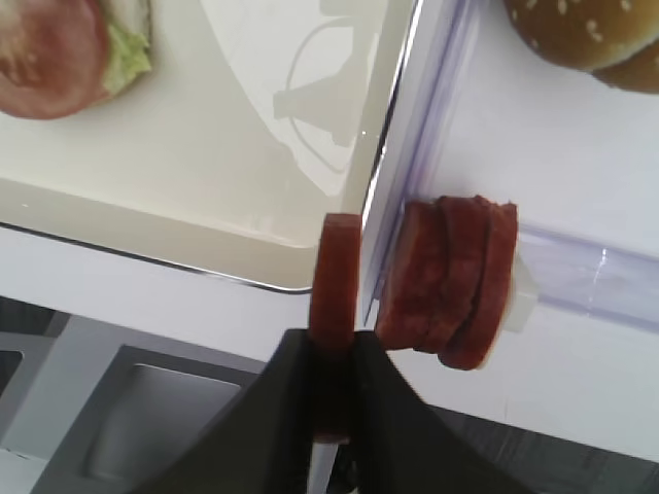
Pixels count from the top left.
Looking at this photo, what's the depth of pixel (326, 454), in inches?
17.8 in or so.
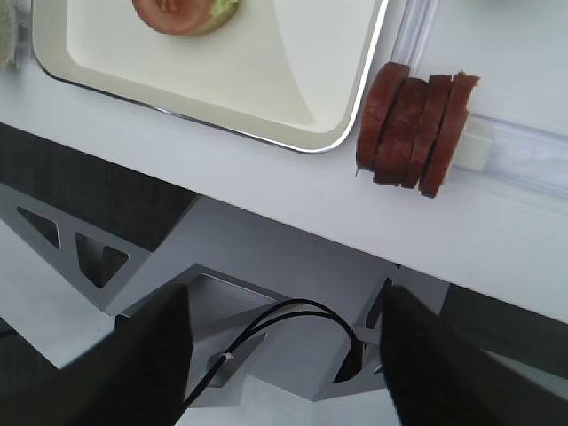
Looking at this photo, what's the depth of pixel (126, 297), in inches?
20.6 in or so.
